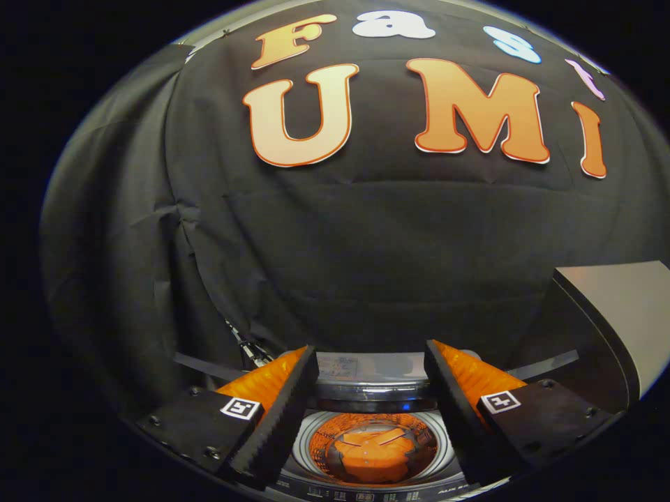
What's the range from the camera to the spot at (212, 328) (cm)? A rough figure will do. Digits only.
70
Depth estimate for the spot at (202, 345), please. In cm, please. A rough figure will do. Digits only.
67
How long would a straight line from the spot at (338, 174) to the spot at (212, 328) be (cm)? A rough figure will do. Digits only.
74
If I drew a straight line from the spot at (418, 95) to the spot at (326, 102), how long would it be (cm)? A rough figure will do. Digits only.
23
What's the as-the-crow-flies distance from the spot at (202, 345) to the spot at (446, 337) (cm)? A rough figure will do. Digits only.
92
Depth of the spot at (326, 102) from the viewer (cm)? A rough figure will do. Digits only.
45
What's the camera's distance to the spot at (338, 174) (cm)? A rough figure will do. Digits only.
54
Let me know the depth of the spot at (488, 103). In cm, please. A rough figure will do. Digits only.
33
